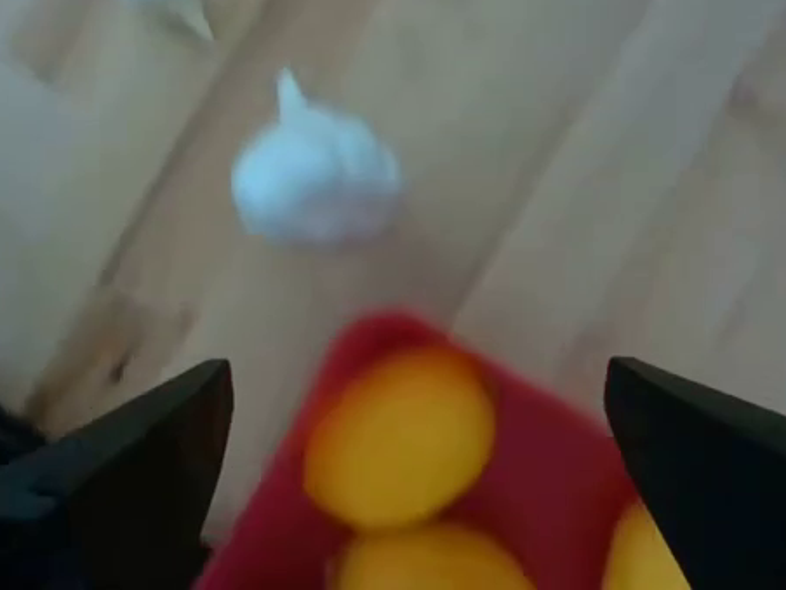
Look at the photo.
**Making a two-panel strip of the orange fruit at (635, 563) and the garlic bulb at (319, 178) arranged as they are in the photo, which panel goes on the right, the orange fruit at (635, 563) or the garlic bulb?**
The orange fruit

**Measuring each object's horizontal distance from the right edge of the image, which is closer, the yellow fruit at (399, 444) or the orange fruit at (635, 563)?**
The orange fruit

**On which side should I place a label so it stays clear of the red tray at (550, 495), left or right?**
Left

**Viewed upside down, would the yellow fruit at (399, 444) look higher in the photo than the garlic bulb?**
Yes

